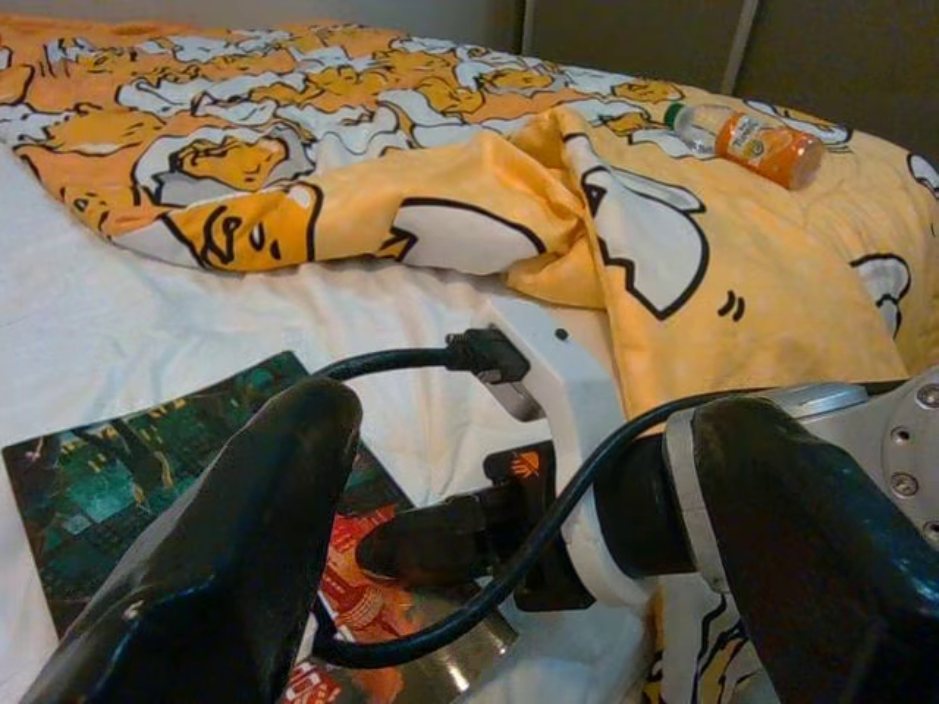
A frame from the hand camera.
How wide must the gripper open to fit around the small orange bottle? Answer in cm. 5.0 cm
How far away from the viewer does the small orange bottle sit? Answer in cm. 60.0 cm
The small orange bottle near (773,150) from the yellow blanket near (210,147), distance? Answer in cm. 56.7 cm
